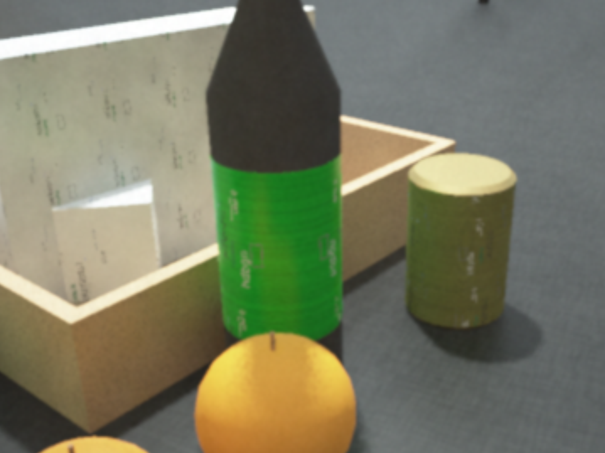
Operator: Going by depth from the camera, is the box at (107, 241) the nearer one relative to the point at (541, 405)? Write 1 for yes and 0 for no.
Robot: 0
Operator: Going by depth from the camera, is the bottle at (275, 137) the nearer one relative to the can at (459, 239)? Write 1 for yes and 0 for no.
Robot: 1
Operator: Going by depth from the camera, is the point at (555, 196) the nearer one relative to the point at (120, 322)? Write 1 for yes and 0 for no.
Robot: 0
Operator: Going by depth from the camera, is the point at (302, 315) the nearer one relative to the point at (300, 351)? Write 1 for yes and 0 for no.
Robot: 0
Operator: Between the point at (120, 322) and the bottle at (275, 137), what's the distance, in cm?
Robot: 14.4
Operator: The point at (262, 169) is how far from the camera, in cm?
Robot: 41.2
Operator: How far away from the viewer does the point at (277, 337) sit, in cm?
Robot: 40.2
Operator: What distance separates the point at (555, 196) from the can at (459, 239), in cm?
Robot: 29.9
